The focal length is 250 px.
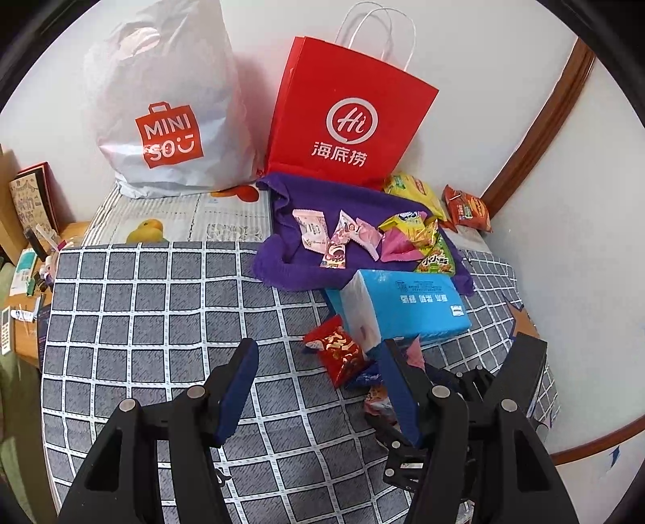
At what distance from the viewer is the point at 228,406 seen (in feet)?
0.238

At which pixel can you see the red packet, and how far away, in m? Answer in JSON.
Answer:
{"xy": [339, 355], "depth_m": 0.237}

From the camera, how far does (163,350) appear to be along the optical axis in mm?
202

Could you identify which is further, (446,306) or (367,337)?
(446,306)

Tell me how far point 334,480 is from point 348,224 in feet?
1.069

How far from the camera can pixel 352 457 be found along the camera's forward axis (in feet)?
0.626

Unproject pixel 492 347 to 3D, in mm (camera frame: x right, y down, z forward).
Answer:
(303, 117, 342)

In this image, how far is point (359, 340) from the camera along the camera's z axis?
26.3 cm

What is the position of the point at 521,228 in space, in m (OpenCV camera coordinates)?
(0.621, -0.157, 0.552)

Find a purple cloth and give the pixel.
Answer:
(290,258)

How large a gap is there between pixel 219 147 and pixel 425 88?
0.327 meters

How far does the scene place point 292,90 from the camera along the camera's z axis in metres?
0.274

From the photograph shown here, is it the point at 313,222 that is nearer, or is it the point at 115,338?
the point at 115,338

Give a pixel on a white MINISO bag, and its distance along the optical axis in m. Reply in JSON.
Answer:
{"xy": [169, 109], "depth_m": 0.212}

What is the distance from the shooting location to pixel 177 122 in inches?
9.22

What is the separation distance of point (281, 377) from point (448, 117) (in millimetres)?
609

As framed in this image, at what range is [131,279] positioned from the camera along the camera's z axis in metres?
0.225

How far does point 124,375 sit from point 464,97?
0.749 m

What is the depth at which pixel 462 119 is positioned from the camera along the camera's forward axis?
1.384ft

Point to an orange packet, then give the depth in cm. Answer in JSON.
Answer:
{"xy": [468, 208], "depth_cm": 57.3}

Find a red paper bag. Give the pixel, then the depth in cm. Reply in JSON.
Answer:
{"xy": [347, 117], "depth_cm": 32.3}

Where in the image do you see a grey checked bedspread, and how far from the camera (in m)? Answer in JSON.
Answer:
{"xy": [153, 315], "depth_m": 0.219}

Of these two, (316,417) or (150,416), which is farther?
(316,417)
